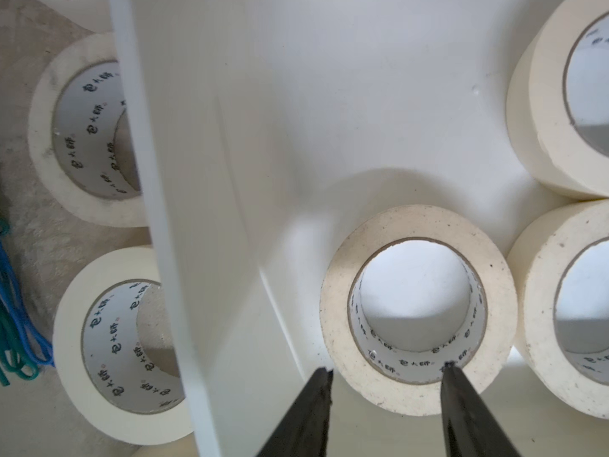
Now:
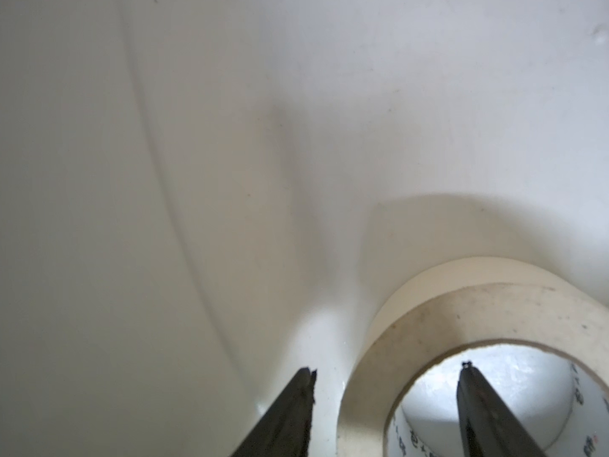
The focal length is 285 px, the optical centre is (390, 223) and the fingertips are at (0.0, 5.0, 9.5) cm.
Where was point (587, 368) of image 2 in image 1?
[453, 248]
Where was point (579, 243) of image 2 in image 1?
[468, 203]
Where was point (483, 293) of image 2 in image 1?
[395, 213]
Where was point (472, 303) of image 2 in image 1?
[390, 219]
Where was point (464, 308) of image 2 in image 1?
[386, 222]
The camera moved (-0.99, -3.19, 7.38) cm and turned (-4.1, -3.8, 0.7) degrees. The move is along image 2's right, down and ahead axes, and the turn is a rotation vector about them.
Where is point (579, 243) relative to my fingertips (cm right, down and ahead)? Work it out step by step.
Match in image 1: (468, 203)
Lens distortion: small
Without the rotation = (468, 203) rotated by (4.1, 3.8, -0.7) degrees = (489, 181)
Disparity in x = 489 - 579 = -90 px
Pixels from centre = 489 - 390 = 99 px
Depth = (focal length · move right - pixels from centre · move ahead) / disparity = (285 · (-0.99) - 99 · 7.38) / (-90) = (-282.15 - 730.62) / (-90) = -1012.77 / (-90) = 11.3 cm
Right of the camera = (x - centre x) · depth / focal length = (579 - 390) · 11.3 / 285 = 7.5 cm
Down from the camera = (y - centre y) · depth / focal length = (243 - 223) · 11.3 / 285 = 0.8 cm
From the fingertips = (right, down, depth) - fingertips = (7.5, 0.8, 11.3) - (0.0, 5.0, 9.5) = (7.5, -4.2, 1.8) cm
If I closed now, would that point be between the fingertips? no
